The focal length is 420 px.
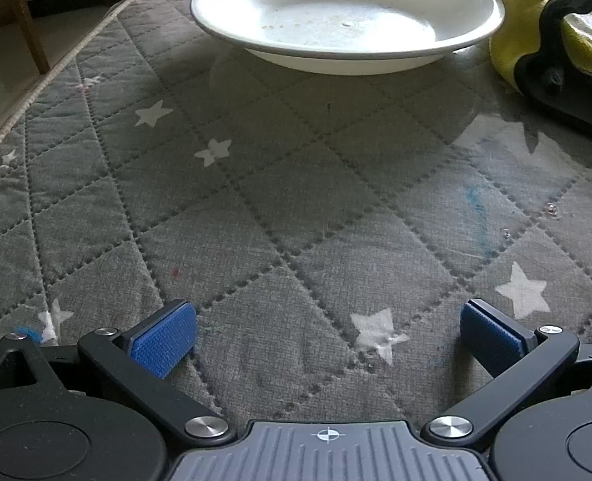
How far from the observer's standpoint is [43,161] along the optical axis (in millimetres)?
225

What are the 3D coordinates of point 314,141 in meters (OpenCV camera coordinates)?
(0.010, -0.053, 0.217)

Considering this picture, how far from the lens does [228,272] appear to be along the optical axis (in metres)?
0.17

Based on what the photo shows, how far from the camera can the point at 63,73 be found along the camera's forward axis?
11.36 inches

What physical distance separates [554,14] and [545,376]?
26.1 centimetres

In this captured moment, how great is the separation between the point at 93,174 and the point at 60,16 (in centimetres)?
261.6

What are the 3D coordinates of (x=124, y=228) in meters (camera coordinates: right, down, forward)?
(-0.084, -0.005, 0.191)

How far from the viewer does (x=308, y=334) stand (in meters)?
0.16

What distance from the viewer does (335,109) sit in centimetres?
23.2

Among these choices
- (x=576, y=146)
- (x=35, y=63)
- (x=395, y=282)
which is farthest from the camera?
(x=35, y=63)

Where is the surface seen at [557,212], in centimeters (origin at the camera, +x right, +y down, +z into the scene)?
(13.1, -1.2, 17.9)

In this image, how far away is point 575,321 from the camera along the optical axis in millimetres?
146

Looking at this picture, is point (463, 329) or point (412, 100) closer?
point (463, 329)

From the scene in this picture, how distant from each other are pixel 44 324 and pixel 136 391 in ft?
0.40

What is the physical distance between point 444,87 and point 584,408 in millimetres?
231

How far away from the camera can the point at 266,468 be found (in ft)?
0.17

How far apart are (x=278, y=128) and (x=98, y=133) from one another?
0.12 m

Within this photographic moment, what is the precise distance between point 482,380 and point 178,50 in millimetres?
296

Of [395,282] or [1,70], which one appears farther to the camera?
[1,70]

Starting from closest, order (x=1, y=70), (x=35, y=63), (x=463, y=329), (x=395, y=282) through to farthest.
(x=463, y=329)
(x=395, y=282)
(x=35, y=63)
(x=1, y=70)

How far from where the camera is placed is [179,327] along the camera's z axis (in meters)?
0.14

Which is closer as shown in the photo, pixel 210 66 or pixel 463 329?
pixel 463 329

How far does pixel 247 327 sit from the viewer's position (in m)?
0.16
